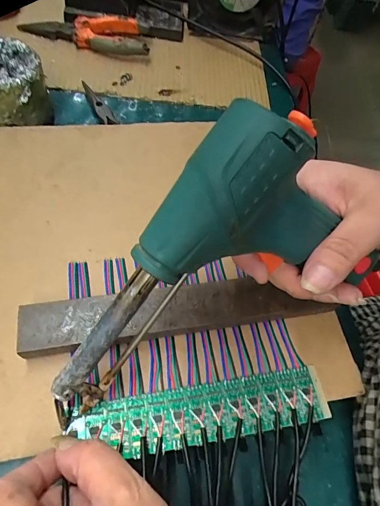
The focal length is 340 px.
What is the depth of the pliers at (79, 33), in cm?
43.1
